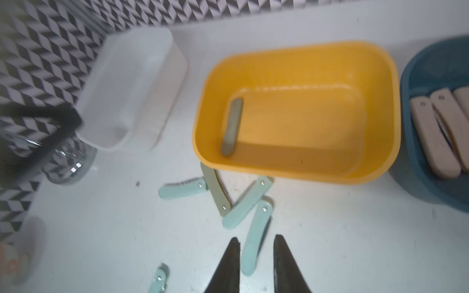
Follow the gripper's pointing line: does it get within 0.05 m of the yellow box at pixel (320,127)?
No
If the gripper moves 0.4 m in the direction it points, is it still short of the yellow box, or not?
No
